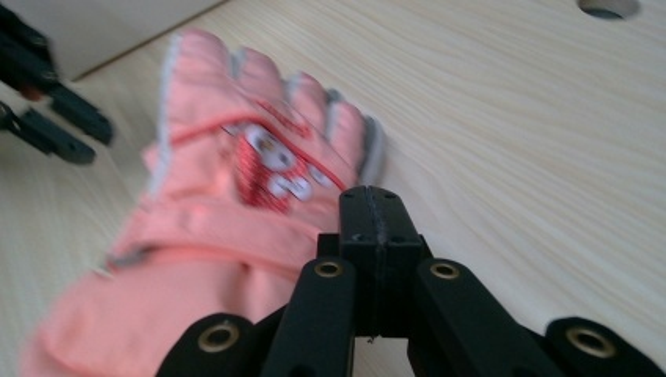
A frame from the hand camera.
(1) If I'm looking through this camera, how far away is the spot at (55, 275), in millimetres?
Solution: approximately 217 mm
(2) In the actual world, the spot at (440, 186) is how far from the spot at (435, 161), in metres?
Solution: approximately 0.020 m
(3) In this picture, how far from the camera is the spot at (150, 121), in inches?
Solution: approximately 11.2 in
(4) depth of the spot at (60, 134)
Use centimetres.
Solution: approximately 20.1 cm
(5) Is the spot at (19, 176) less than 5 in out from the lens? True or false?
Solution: false
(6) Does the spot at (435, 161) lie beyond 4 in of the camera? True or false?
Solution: true
